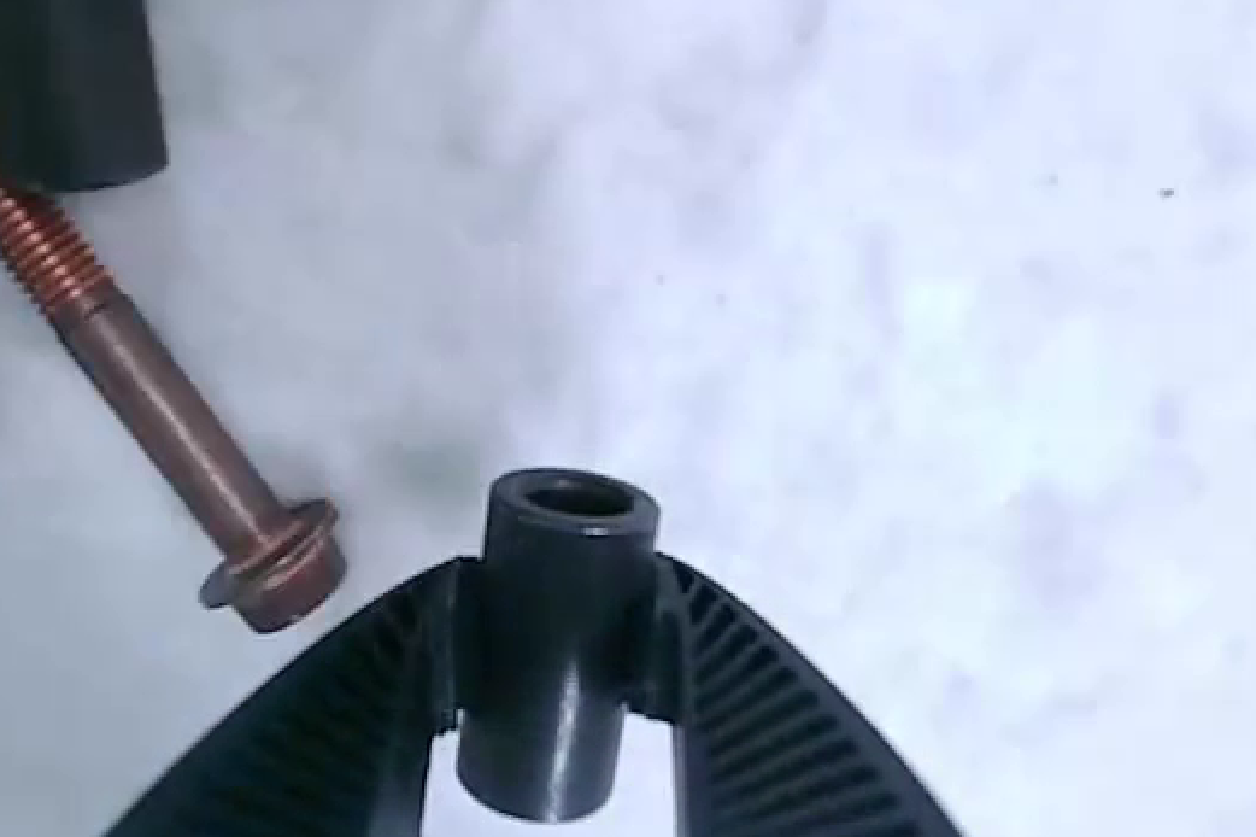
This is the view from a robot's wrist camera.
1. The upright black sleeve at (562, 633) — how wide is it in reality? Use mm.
roughly 22 millimetres
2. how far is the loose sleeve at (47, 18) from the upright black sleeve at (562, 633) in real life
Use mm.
roughly 79 millimetres
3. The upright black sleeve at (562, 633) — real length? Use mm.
roughly 39 millimetres
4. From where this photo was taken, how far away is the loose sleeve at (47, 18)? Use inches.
roughly 4.1 inches
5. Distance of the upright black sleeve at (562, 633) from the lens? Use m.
roughly 0.116 metres
